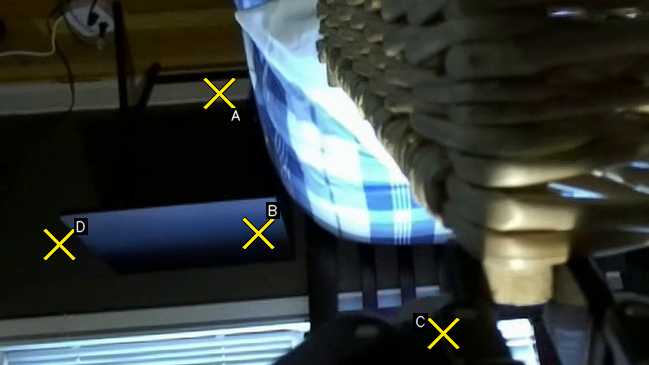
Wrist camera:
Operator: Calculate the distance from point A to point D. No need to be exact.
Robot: 0.6 meters
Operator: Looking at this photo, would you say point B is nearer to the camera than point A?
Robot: yes
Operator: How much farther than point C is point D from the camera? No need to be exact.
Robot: 1.8 meters
